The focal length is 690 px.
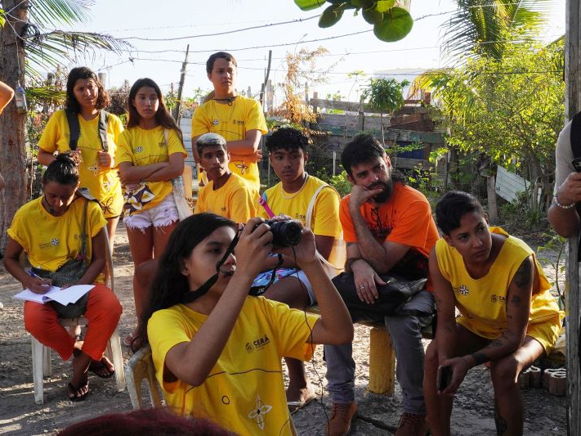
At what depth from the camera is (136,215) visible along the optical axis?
5.11m

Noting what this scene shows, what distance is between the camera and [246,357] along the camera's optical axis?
2.51 metres

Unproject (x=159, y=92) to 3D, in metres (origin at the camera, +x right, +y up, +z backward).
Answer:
(-1.01, 0.97, -5.29)

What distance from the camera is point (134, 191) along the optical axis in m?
5.11

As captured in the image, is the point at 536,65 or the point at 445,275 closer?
the point at 445,275

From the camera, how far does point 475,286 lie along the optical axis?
3.45 metres

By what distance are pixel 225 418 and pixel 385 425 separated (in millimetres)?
1705

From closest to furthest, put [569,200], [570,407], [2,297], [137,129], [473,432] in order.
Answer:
1. [569,200]
2. [570,407]
3. [473,432]
4. [137,129]
5. [2,297]

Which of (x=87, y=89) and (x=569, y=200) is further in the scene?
(x=87, y=89)

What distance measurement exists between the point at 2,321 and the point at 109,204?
5.10 feet

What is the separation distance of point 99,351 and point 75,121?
79.3 inches

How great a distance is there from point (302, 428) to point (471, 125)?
812 cm

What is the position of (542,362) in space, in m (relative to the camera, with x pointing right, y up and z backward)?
(1.58, -0.91, -4.33)

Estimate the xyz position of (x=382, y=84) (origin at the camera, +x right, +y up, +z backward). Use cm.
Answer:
(208, 302, -1565)

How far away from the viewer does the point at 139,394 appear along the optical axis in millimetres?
2436

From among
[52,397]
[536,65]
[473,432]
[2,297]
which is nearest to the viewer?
[473,432]

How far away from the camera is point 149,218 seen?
202 inches

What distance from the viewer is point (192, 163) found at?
53.7 feet

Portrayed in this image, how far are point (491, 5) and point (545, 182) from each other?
17.6 ft

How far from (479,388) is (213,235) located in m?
2.45

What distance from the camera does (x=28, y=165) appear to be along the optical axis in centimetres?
1086

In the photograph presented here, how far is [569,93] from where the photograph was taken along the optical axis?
307 cm

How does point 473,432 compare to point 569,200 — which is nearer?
point 569,200
